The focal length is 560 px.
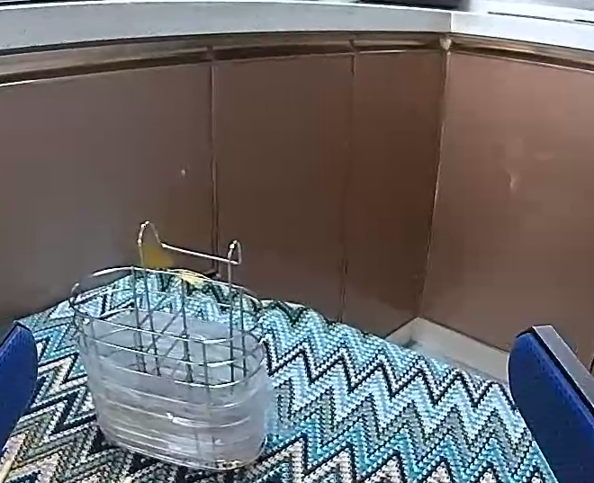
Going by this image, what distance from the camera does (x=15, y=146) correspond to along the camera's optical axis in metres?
0.53

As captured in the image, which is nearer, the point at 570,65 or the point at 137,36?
the point at 137,36

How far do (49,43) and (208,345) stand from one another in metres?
0.36

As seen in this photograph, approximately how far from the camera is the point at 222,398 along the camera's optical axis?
14.56 inches

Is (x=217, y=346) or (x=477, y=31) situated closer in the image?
(x=217, y=346)

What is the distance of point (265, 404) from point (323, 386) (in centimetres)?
11.7

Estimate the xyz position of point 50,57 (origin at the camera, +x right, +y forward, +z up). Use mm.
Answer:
(-261, 523, 190)

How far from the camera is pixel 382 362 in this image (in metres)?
0.55

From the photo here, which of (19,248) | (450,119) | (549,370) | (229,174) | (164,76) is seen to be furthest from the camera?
(450,119)

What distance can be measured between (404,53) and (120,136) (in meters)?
0.58

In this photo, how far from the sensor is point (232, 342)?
0.41m

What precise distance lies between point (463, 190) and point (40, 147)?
0.87 m

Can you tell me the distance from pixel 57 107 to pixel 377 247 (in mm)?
713

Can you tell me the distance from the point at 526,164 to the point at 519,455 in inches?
29.22

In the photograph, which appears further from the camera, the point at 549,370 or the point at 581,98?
the point at 581,98

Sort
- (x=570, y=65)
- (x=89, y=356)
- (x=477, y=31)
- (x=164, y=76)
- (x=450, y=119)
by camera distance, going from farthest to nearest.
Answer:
(x=450, y=119), (x=477, y=31), (x=570, y=65), (x=164, y=76), (x=89, y=356)

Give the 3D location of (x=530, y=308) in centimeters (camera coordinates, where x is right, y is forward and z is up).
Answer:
(49.6, 110.9, -15.2)

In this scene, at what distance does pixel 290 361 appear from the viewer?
54.8 centimetres

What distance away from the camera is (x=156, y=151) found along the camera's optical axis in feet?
2.18

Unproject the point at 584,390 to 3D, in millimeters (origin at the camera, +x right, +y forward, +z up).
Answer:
(51, 88, -28)

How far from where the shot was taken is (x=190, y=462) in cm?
39.8

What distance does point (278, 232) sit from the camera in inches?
34.47

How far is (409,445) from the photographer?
0.44m
